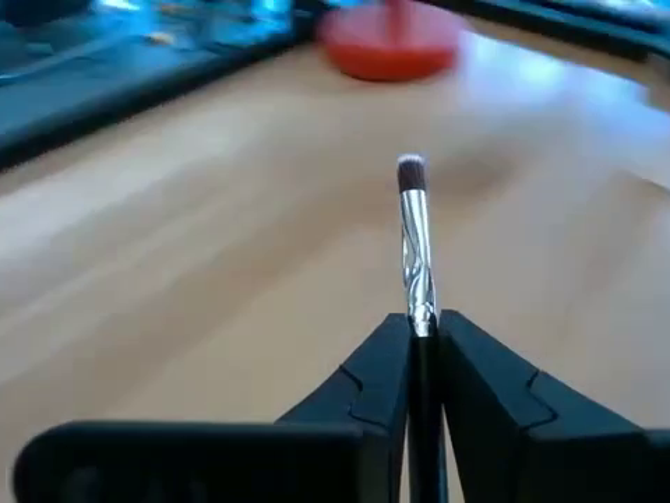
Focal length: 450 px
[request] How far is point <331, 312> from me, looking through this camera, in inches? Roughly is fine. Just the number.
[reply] 10
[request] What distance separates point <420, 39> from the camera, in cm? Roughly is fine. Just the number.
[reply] 44
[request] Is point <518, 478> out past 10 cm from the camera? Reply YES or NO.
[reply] NO
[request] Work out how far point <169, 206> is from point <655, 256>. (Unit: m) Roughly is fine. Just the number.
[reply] 0.31
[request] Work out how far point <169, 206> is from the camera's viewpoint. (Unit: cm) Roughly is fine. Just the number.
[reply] 32
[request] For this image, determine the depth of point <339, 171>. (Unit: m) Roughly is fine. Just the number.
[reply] 0.34
